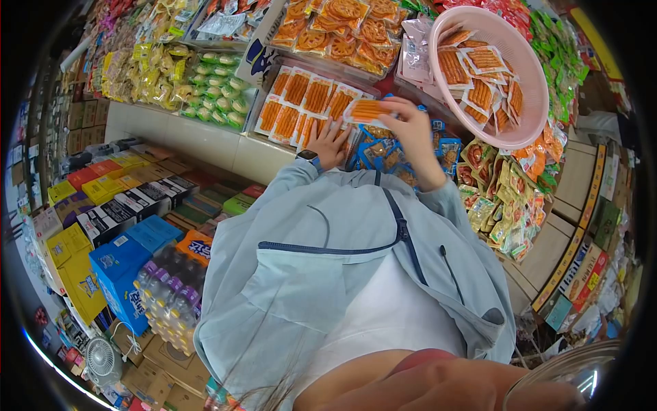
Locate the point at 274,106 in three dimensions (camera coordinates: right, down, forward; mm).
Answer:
(-146, -293, 533)

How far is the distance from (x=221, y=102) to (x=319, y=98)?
0.303 m

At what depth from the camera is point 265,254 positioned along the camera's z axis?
0.573 feet

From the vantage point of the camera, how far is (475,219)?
54.2 centimetres

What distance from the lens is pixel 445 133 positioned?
489 millimetres

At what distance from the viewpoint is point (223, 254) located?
246 mm

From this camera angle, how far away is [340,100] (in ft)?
1.698

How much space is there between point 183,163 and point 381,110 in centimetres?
162.3

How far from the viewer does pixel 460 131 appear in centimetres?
52.5

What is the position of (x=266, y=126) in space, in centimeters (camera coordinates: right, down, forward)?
(-17.0, -23.8, 54.8)

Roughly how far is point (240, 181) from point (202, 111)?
0.941 meters

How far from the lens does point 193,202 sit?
104.9 centimetres

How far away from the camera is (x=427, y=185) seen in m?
0.338

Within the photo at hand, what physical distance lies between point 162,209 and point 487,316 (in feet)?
3.982

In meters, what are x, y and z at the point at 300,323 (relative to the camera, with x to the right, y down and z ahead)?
(-0.020, 0.088, 0.147)

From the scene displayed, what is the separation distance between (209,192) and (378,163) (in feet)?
3.640

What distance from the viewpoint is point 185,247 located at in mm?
696
